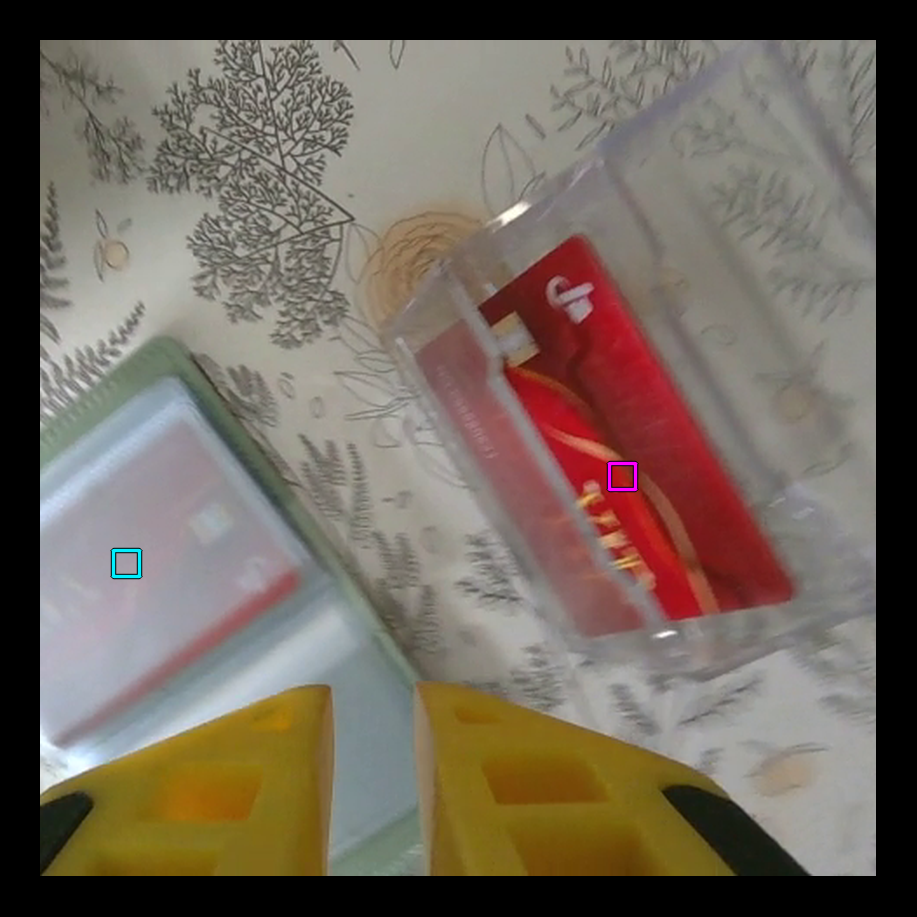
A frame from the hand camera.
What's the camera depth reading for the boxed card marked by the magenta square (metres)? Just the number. 0.15
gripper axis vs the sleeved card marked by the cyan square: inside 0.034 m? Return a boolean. false
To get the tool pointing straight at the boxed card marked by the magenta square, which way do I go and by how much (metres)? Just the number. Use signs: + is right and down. 0.06, 0.00
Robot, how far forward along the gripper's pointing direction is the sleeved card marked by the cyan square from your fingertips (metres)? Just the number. 0.08
